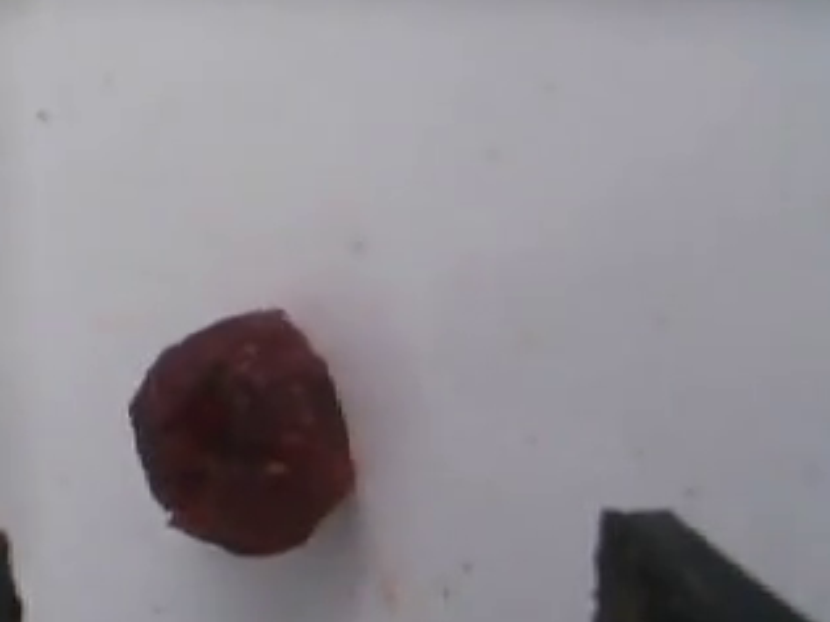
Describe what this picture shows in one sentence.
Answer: A dark reddish-brown, roughly round lump sits on a pale, speckled surface, with dark gripper tips showing at the lower edges.
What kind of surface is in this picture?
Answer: It is a plain, pale whitish-grey surface with small specks and faint stains on it.
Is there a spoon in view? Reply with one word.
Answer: No
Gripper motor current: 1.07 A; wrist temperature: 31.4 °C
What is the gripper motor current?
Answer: The gripper motor current is 1.07 A.
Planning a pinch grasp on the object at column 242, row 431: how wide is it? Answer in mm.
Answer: 26
